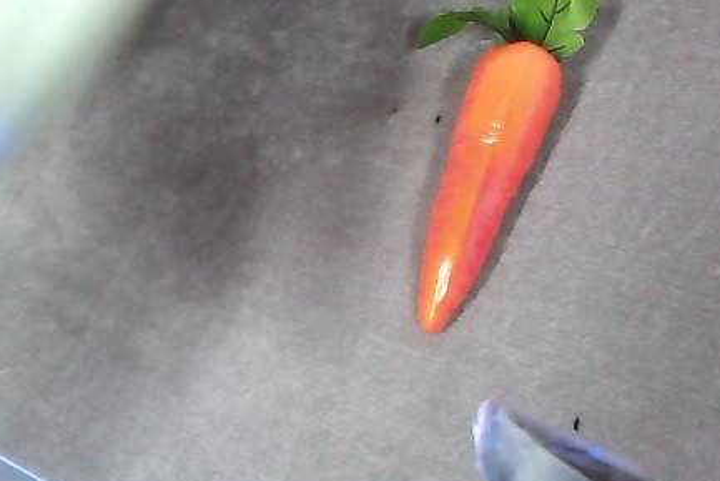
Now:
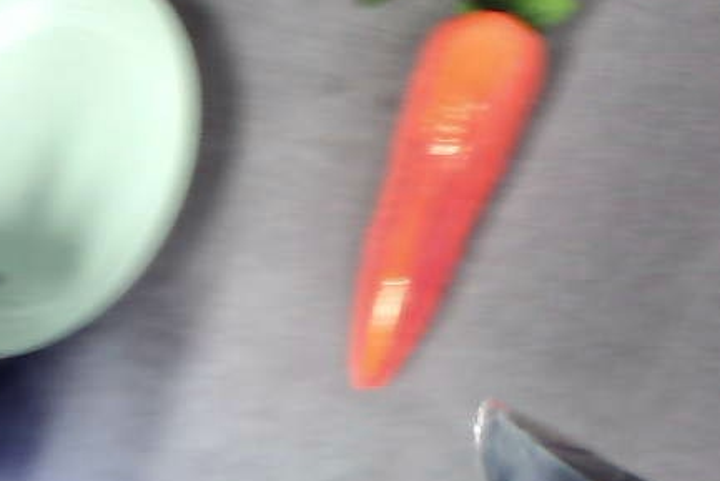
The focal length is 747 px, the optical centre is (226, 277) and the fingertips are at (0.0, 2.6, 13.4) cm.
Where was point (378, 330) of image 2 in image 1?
[440, 283]
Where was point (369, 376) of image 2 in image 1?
[435, 322]
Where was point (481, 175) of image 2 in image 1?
[518, 163]
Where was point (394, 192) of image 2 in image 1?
[448, 176]
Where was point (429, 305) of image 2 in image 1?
[480, 265]
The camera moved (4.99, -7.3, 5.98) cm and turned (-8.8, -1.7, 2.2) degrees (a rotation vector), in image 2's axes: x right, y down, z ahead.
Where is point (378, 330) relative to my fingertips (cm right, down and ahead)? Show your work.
Match in image 1: (440, 283)
Lens distortion: small
Corrected for the turn = (440, 283) rotated by (8.8, 1.7, -2.2) degrees = (465, 158)
Parallax in y = 158 - 330 = -172 px
Pixels from centre = 158 - 277 = -119 px
Depth = (focal length * move down - pixels from centre * move ahead) / parallax = (747 * (-7.3) - (-119) * 5.98) / (-172) = (-5453.1 - (-711.62)) / (-172) = -4741.48 / (-172) = 27.6 cm
Right of the camera = (x - centre x) * depth / focal length = (378 - 226) * 27.6 / 747 = 5.6 cm
Down from the camera = (y - centre y) * depth / focal length = (330 - 277) * 27.6 / 747 = 2.0 cm
From the fingertips = (right, down, depth) - fingertips = (5.6, 2.0, 27.6) - (0.0, 2.6, 13.4) = (5.6, -0.6, 14.2) cm
Between the fingers? no
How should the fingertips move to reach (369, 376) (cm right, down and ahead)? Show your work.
Match in image 1: (435, 322)
Lens distortion: small
Corrected for the turn = (435, 322) rotated by (8.8, 1.7, -2.2) degrees = (459, 198)
Parallax in y = 198 - 376 = -178 px
Pixels from centre = 198 - 277 = -79 px
Depth = (focal length * move down - pixels from centre * move ahead) / parallax = (747 * (-7.3) - (-79) * 5.98) / (-178) = (-5453.1 - (-472.42)) / (-178) = -4980.68 / (-178) = 28.0 cm
Right of the camera = (x - centre x) * depth / focal length = (369 - 226) * 28.0 / 747 = 5.4 cm
Down from the camera = (y - centre y) * depth / focal length = (376 - 277) * 28.0 / 747 = 3.7 cm
From the fingertips = (right, down, depth) - fingertips = (5.4, 3.7, 28.0) - (0.0, 2.6, 13.4) = (5.4, 1.1, 14.6) cm
Between the fingers? no
